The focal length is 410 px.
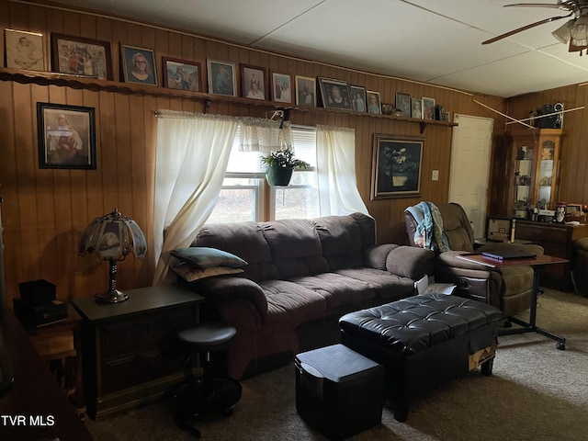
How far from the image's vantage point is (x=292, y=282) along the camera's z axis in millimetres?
3396

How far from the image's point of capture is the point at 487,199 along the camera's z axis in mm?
5867

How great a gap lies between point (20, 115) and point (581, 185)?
5887mm

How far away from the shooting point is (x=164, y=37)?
3.13 metres

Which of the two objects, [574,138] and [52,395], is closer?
[52,395]

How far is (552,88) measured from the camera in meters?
5.26

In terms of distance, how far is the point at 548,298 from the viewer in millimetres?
4586

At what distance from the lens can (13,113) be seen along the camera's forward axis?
2.58 m

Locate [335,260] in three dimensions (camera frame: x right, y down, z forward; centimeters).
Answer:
(40, 38, 394)

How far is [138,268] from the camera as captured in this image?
314cm

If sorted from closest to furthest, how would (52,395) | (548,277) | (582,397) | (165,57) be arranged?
(52,395) < (582,397) < (165,57) < (548,277)

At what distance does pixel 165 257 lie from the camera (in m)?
3.09

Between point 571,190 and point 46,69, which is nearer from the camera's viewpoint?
point 46,69

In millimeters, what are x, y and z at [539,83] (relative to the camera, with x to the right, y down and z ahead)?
(2956, -1652, 4957)

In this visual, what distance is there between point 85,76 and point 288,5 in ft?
4.76

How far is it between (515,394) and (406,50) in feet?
9.46

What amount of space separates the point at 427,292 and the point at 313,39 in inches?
93.2

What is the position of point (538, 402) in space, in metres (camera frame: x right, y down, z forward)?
(1.50, 1.12, 2.53)

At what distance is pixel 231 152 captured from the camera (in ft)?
11.8

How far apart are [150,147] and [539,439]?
308 cm

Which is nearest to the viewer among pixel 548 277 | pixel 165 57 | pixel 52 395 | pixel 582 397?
pixel 52 395

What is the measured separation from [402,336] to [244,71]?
8.16 ft

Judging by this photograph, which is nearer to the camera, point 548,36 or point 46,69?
point 46,69
